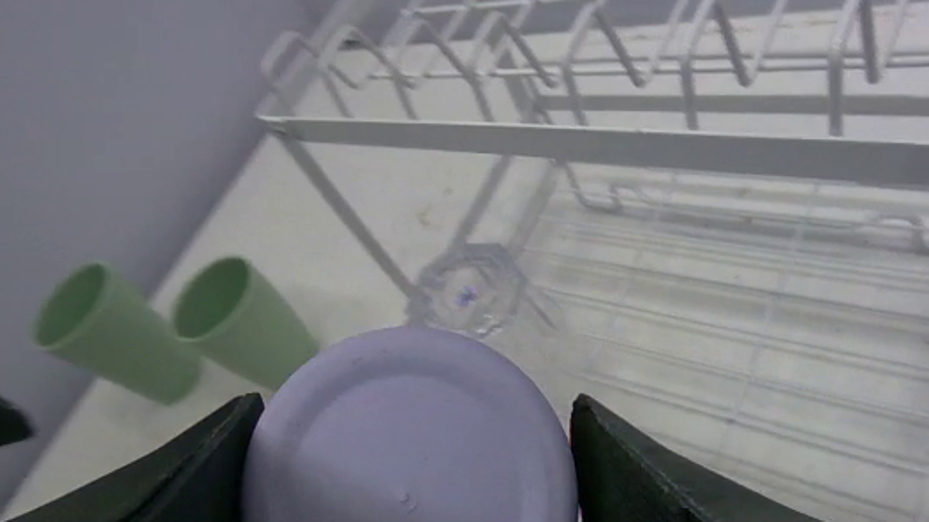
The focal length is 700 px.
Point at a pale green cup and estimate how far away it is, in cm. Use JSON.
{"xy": [96, 321], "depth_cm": 53.9}
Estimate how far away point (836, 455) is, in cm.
35.8
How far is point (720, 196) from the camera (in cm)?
48.0
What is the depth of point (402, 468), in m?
0.120
